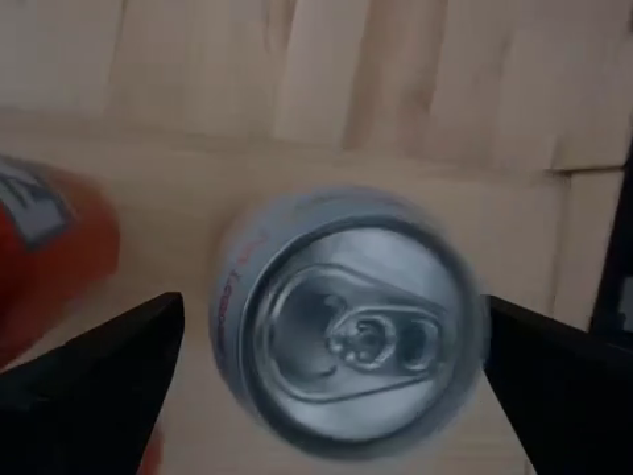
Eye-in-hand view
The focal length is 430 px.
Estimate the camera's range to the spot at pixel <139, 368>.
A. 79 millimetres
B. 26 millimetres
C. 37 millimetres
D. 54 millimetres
A
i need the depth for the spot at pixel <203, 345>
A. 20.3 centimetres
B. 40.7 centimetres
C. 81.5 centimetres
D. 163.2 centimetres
A
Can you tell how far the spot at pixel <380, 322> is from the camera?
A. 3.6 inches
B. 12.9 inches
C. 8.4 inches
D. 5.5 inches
A
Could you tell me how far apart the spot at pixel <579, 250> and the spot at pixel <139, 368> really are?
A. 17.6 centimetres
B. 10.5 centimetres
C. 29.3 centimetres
C
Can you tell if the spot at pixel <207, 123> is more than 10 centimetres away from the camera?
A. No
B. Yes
B
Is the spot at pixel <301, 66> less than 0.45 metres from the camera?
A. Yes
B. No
A
